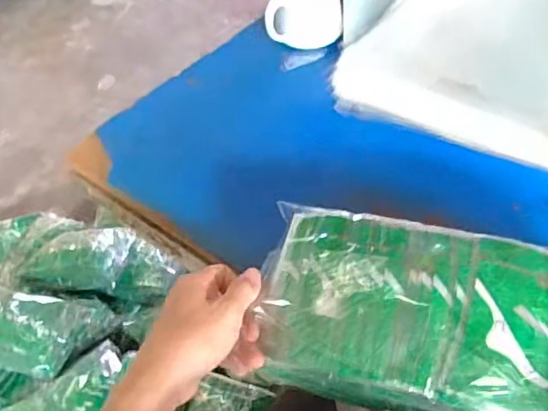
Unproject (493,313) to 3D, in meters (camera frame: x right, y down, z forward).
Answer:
(0.160, 0.079, 0.372)

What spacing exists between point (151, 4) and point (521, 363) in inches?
86.01

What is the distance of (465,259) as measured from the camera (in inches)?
15.75

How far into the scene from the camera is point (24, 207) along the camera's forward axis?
1682 mm

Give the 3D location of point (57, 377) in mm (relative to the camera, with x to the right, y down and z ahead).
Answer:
(-458, 367, 1158)

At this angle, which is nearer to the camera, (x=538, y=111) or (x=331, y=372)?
(x=331, y=372)

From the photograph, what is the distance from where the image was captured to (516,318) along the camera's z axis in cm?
37.1

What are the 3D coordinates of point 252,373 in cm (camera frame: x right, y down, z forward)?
(-1.6, 13.2, 41.2)

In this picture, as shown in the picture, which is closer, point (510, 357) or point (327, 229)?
point (510, 357)

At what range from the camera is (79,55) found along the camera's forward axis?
2182mm

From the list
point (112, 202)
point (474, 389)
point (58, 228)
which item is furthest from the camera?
point (58, 228)

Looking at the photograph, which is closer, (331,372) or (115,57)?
(331,372)

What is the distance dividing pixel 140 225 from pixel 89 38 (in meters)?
1.935

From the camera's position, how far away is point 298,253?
1.474 feet

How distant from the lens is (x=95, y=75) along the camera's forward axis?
2099 mm

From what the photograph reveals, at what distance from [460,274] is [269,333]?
15.7 centimetres

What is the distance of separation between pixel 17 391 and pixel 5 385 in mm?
27

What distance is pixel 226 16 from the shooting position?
8.102 feet

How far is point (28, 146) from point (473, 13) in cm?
144.4

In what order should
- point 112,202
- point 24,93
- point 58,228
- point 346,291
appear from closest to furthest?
point 346,291
point 112,202
point 58,228
point 24,93

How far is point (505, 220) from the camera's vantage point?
52.1 centimetres

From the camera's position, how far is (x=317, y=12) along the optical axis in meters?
0.717

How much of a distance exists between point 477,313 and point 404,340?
0.058 metres
